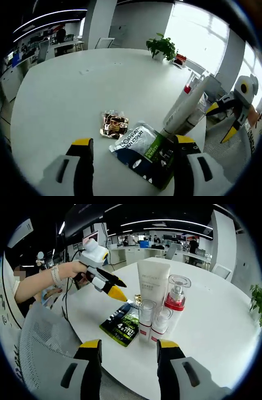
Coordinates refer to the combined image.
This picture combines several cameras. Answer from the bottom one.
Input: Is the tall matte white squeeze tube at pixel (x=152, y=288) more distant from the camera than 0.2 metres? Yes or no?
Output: No.
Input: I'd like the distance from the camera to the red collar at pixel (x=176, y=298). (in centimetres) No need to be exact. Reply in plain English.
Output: From where the picture was taken, the red collar at pixel (x=176, y=298) is about 13 centimetres away.
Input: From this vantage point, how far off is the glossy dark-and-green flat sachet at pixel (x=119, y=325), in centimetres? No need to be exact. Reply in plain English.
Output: From the viewpoint of this photo, the glossy dark-and-green flat sachet at pixel (x=119, y=325) is 26 centimetres away.
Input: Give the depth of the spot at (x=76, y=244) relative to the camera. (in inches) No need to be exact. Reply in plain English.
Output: Seen from the camera, the spot at (x=76, y=244) lies at a depth of 144 inches.
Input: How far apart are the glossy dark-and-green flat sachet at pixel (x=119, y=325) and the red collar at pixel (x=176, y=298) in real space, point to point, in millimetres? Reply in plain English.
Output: Between the glossy dark-and-green flat sachet at pixel (x=119, y=325) and the red collar at pixel (x=176, y=298), the distance is 188 millimetres.
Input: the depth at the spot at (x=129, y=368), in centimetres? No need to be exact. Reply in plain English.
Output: The estimated depth of the spot at (x=129, y=368) from the camera is 16 centimetres.
